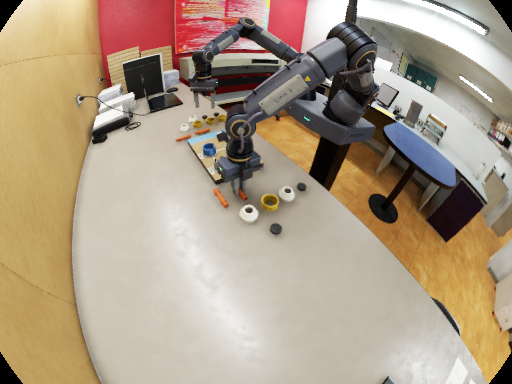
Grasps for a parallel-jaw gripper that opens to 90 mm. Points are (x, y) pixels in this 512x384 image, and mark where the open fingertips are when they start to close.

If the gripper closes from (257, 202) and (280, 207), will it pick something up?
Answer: Yes

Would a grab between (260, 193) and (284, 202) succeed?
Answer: No

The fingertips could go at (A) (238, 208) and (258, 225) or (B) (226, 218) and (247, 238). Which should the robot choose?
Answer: A

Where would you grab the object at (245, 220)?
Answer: [[236, 215], [261, 217]]

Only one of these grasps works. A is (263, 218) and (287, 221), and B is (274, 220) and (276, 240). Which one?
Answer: B

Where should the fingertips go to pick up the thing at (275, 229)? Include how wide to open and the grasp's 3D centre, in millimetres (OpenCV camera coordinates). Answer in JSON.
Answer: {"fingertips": [[266, 228], [284, 233]], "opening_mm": 52, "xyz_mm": [52, 104, 477]}

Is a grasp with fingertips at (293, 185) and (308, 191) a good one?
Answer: Yes

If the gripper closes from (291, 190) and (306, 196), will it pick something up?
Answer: No

